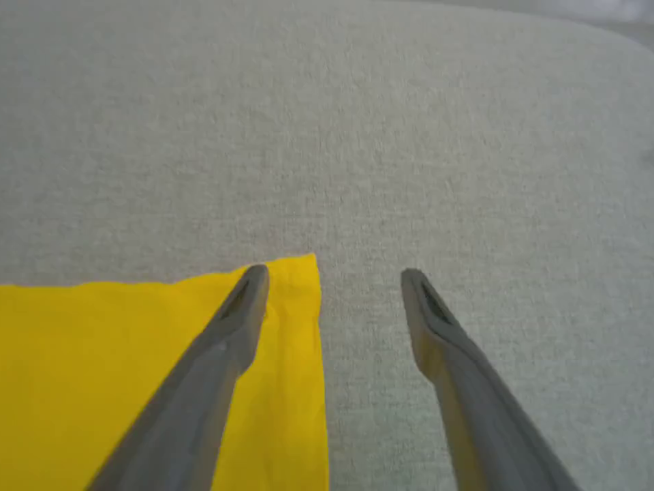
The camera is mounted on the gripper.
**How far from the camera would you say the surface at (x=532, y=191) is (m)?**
0.185 meters.

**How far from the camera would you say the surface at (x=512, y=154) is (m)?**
0.192 meters.

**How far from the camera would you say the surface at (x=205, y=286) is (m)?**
0.144 meters.

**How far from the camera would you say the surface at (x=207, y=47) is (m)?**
0.198 meters.

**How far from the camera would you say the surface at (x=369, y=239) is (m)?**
0.162 meters.

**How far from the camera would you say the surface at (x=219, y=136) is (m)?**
0.174 meters.

